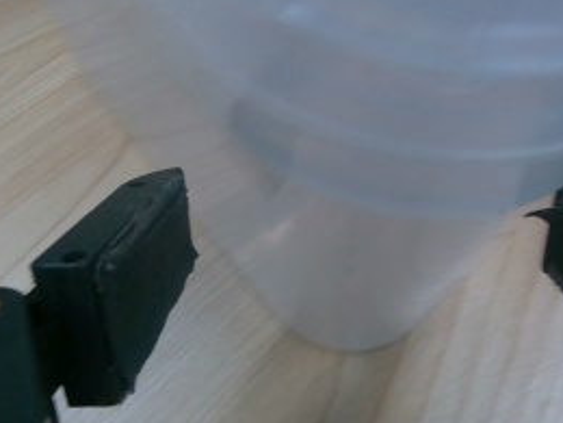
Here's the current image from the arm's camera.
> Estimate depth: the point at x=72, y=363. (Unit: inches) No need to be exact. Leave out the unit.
3
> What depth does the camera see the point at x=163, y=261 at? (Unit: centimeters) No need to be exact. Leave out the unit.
9
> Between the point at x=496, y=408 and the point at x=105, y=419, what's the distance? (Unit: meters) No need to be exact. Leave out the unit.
0.11
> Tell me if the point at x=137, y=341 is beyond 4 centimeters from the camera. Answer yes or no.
yes
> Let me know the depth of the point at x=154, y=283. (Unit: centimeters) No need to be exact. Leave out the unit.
9
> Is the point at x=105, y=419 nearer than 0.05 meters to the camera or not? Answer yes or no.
no
